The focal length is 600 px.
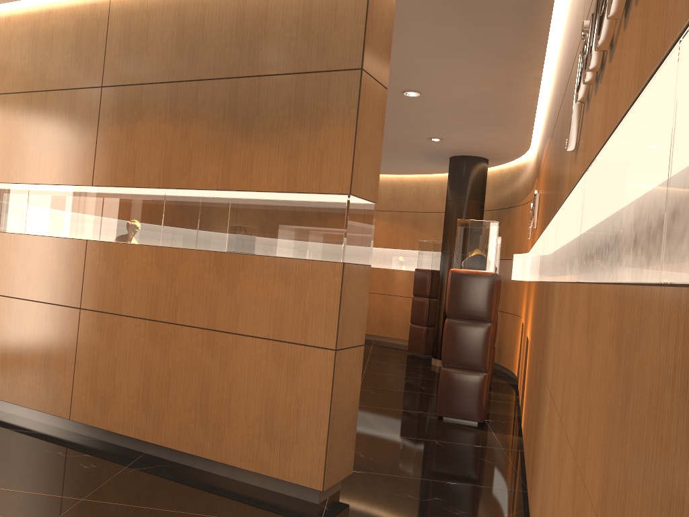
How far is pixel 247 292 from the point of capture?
12.4ft

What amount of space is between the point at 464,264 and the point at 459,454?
1.89 m

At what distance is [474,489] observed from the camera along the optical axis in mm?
4060

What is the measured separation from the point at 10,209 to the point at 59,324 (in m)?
1.11

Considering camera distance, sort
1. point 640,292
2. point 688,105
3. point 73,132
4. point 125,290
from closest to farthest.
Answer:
point 688,105 < point 640,292 < point 125,290 < point 73,132

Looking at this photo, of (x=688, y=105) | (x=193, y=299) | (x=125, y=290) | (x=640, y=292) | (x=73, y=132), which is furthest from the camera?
(x=73, y=132)

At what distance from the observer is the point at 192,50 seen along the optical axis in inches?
161

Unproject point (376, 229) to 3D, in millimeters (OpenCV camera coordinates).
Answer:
(644, -589, 12015)

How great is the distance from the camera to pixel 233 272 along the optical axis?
152 inches

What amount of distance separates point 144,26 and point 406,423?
4.05 m

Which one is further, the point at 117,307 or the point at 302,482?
the point at 117,307

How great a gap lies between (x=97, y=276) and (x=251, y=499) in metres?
2.00

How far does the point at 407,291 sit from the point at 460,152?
343 cm

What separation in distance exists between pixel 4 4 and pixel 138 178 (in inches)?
88.0

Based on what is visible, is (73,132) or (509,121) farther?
(509,121)

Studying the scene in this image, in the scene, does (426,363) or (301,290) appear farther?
(426,363)

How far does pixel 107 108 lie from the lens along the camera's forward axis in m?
4.43

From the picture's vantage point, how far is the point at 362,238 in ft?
12.2

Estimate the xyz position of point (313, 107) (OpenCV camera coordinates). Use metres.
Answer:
(-0.19, -0.92, 3.65)

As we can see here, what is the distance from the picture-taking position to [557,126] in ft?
13.4

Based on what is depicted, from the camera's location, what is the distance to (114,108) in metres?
4.40

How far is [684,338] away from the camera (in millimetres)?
790

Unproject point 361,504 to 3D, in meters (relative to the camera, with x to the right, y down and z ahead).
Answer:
(0.10, 1.49, 3.62)
